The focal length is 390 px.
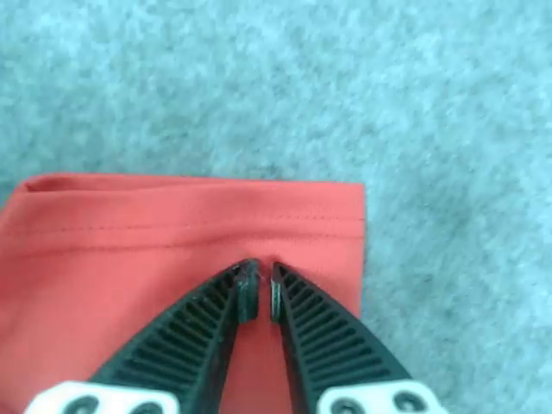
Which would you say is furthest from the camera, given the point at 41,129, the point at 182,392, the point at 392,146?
the point at 392,146

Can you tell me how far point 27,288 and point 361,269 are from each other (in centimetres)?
10.0

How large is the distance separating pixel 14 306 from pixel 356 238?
4.08 inches

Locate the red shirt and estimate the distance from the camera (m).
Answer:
(130, 276), 0.115 m

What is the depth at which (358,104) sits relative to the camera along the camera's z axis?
127mm

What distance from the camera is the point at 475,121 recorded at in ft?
0.45

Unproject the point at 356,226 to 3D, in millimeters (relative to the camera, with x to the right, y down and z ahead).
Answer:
(23, 6, 126)

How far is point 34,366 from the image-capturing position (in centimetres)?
11.1

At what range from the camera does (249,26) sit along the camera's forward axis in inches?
4.66

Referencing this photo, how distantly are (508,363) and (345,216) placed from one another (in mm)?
85

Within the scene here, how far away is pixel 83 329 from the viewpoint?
113 millimetres

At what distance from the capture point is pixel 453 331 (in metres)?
0.14

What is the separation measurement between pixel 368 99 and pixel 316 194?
3.6 centimetres

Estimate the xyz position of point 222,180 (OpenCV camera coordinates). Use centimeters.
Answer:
(-1.9, -0.8, 11.8)

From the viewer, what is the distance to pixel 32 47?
0.350 feet

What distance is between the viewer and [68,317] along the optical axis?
113mm

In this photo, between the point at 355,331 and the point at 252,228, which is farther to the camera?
the point at 252,228

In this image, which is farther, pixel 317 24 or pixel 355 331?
pixel 317 24
